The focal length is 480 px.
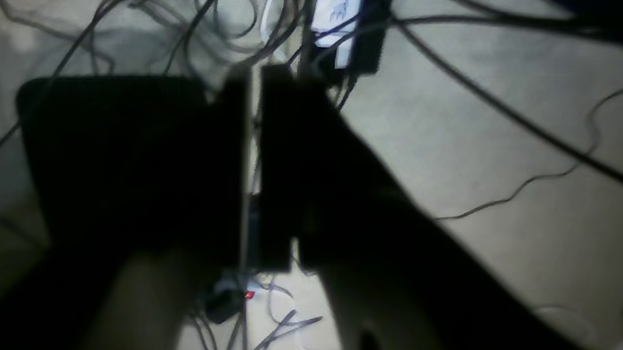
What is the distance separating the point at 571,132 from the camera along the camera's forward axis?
0.94m

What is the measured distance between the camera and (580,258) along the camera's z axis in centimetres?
116.5

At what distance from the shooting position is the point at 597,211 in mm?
1082

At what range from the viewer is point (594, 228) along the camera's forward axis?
3.654ft

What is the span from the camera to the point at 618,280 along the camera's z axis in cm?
123.0

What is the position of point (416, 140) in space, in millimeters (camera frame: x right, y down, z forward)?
(189, -65, 901)

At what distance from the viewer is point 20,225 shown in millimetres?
811

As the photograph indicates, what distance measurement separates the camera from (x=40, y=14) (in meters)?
0.60

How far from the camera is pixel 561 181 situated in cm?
101.6

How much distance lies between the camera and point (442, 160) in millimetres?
940

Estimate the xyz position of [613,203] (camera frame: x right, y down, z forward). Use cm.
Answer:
(63.2, 5.6, 107.5)

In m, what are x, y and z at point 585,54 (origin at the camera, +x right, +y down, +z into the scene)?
(0.463, -0.207, 0.839)
